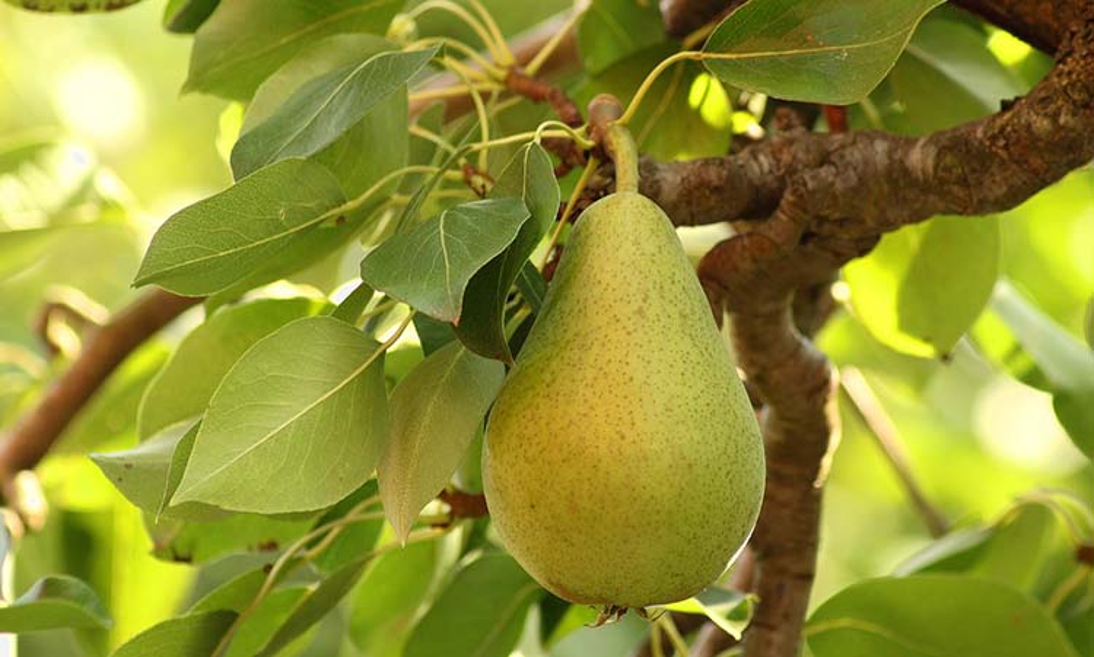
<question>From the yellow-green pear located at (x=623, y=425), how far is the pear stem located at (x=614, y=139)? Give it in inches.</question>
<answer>3.6</answer>
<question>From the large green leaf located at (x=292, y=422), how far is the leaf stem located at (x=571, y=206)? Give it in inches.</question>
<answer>3.7</answer>
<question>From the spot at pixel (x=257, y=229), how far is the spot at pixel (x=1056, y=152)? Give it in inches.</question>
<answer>7.6</answer>
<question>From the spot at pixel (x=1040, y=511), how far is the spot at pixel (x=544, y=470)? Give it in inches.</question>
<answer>11.6</answer>
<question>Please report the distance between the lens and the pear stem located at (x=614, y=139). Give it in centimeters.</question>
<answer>55.6</answer>
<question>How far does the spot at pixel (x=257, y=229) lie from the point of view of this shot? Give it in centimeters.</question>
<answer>54.3</answer>
